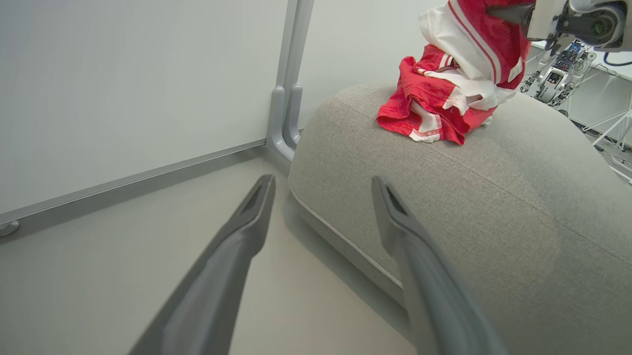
distance from camera to the surface at (x=422, y=90) (metres):
0.338
dist the grey post at (x=289, y=98) to the surface at (x=269, y=260) (metres):
0.443
measured distance the surface at (x=54, y=272) to the surface at (x=422, y=90) (metres):
0.648
